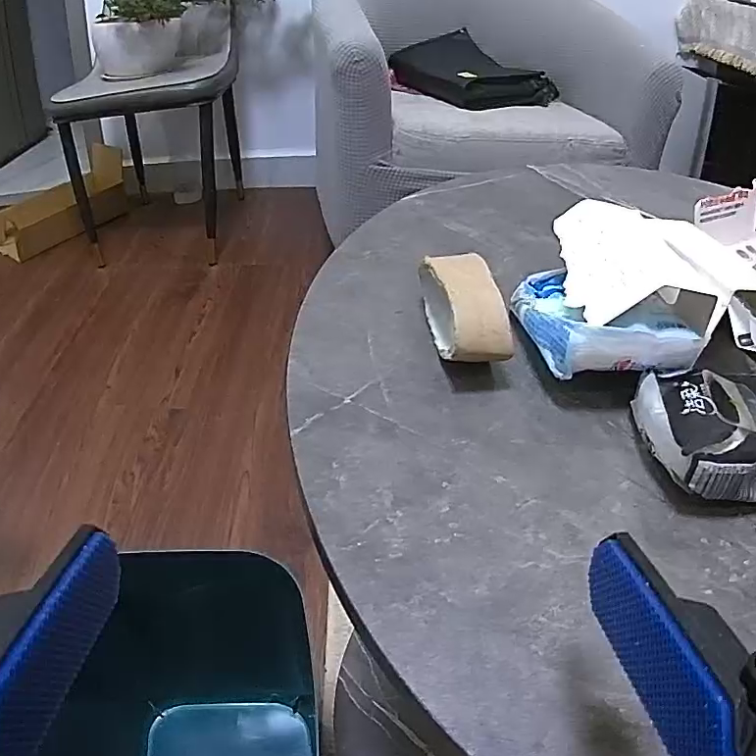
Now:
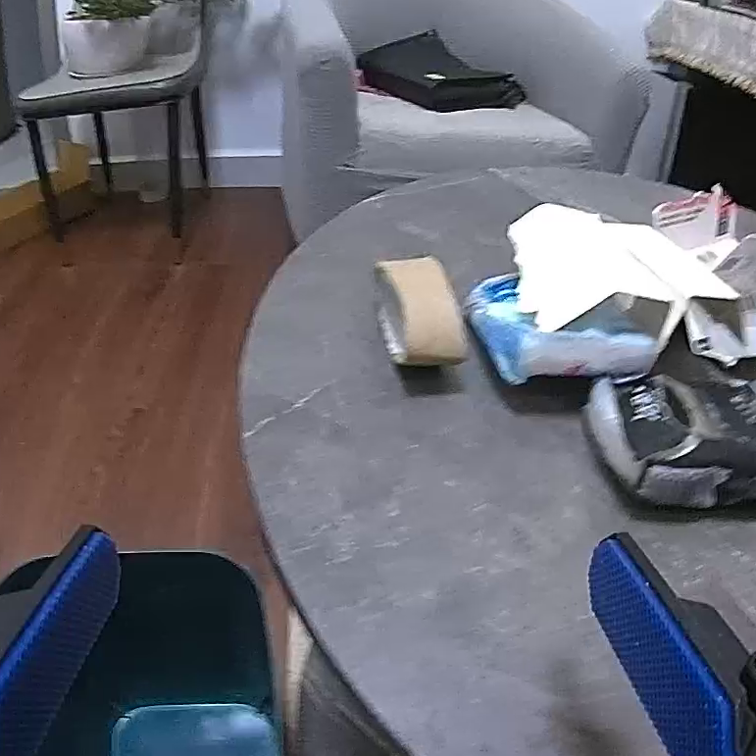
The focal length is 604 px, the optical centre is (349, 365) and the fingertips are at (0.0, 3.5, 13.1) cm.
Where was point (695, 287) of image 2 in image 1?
[739, 281]
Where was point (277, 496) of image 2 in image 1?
[327, 493]
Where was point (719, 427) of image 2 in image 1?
out of view
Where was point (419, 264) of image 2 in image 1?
[464, 260]
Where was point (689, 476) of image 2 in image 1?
[736, 470]
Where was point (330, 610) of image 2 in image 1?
[382, 607]
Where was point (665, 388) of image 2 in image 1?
[710, 383]
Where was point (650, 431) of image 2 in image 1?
[698, 426]
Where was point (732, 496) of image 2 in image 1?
out of view
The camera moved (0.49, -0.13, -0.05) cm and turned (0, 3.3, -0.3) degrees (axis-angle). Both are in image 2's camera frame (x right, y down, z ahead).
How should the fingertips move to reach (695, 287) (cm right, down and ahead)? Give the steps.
Match in image 1: (739, 281)
Lens distortion: too large to triangulate
Depth by eye ≈ 19.8 cm
Right of the camera ≈ 13.0 cm
Down from the camera ≈ -2.9 cm
Offset = (right, down, depth) − fingertips = (13.0, -2.9, 19.8) − (0.0, 3.5, 13.1) = (13.0, -6.4, 6.7) cm
If I closed now, would that point be between the fingertips? no
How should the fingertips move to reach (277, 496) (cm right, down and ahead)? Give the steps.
Match in image 1: (327, 493)
Lens distortion: too large to triangulate
Depth by eye ≈ 18.1 cm
Right of the camera = (x − centre x) × depth ÷ focal length = (277 − 349) × 18.1 ÷ 604 = -2.2 cm
Down from the camera = (y − centre y) × depth ÷ focal length = (496 − 365) × 18.1 ÷ 604 = 3.9 cm
Offset = (right, down, depth) − fingertips = (-2.2, 3.9, 18.1) − (0.0, 3.5, 13.1) = (-2.2, 0.4, 5.0) cm
If I closed now, would that point be between the fingertips? no
